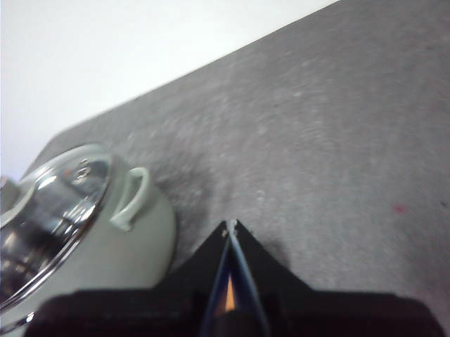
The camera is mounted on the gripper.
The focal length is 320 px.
What's the range from the camera to the pot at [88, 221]?
A. 24 in
B. 12 in
C. 48 in
Answer:
B
How much do the fingers need to go left or right to get in line with the lid?
A. 9 in left
B. 9 in right
Answer:
A
Measure the sideways offset of the pot from the jaws.
A. 5 in right
B. 5 in left
Answer:
B
what's the forward distance to the lid from the fingertips along the approach axis
A. 9 in
B. 2 in
C. 4 in
Answer:
A
